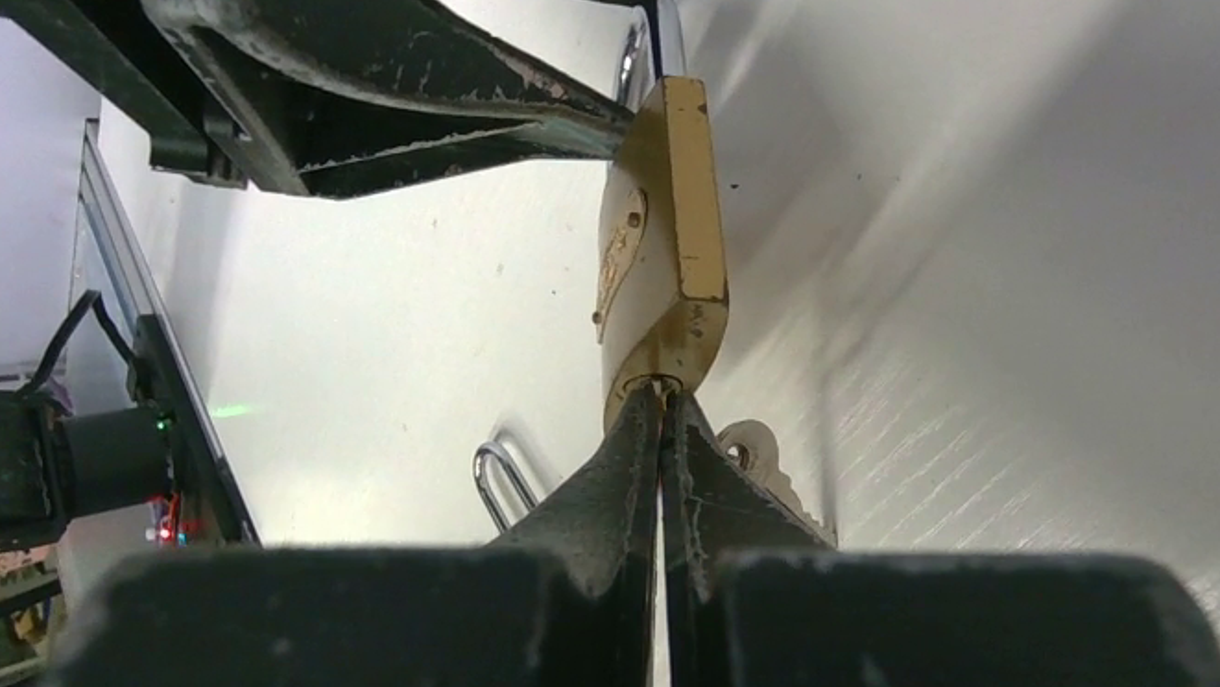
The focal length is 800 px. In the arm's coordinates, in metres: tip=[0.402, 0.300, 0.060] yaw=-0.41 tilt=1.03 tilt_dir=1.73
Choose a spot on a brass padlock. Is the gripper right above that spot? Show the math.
Brass padlock: at (659, 316)
Spot straight below the gripper: (804, 375)
Error right in the image: about 0.009 m (as if seen from straight overhead; perspective puts the point's pixel left of the landing spot)
Error up in the image: about 0.017 m
Image right, in the arm's axes = (cos(yaw), sin(yaw)) = (cos(-0.41), sin(-0.41)) = (0.917, -0.399)
Image up, in the arm's axes = (-sin(yaw), cos(yaw)) = (0.399, 0.917)
Move = error right * image right + error up * image up = 0.009 * (0.917, -0.399) + 0.017 * (0.399, 0.917) = (0.015, 0.012) m
Target = tip + move = (0.402, 0.300) + (0.015, 0.012) = (0.417, 0.312) m
Length of the move = sqrt(0.015^2 + 0.012^2) = 0.019 m
Lined up (within 0.02 m)? 0.019 < 0.02, so yes
